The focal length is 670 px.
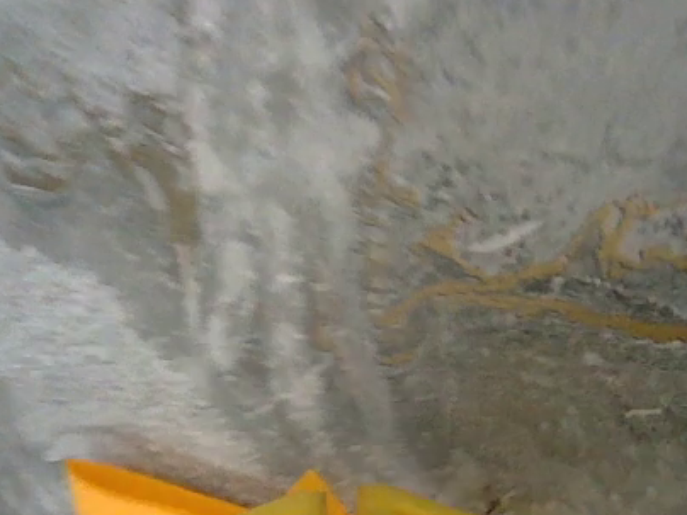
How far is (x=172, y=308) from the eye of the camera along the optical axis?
0.128 metres

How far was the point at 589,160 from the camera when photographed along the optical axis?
2.99 inches

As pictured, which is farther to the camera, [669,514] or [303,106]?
[303,106]

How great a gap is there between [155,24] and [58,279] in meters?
0.068

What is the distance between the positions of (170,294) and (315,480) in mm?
45

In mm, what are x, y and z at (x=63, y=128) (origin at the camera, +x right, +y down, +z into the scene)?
(-59, -27, 140)

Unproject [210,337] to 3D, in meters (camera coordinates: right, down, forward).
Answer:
(-0.025, 0.015, 0.123)

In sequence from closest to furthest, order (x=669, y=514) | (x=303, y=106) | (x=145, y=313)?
(x=669, y=514) → (x=303, y=106) → (x=145, y=313)

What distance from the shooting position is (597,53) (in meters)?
0.073

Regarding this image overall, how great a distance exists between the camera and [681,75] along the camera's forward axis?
0.069m

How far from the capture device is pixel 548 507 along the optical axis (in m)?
0.087

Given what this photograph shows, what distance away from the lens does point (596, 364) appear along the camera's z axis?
0.080m

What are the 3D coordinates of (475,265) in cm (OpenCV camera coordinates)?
(1.7, 0.1, 8.7)

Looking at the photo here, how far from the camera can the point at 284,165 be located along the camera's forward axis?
0.104m

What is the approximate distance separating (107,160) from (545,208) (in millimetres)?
89

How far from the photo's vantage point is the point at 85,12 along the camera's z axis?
0.128 metres

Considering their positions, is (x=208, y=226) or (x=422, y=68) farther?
(x=208, y=226)

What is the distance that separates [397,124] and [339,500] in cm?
6.3

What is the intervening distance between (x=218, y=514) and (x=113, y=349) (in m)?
0.044

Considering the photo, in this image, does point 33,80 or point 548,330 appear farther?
point 33,80

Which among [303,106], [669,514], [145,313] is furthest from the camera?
[145,313]

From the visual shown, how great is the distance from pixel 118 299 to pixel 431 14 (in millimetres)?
90

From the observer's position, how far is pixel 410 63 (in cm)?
8.8
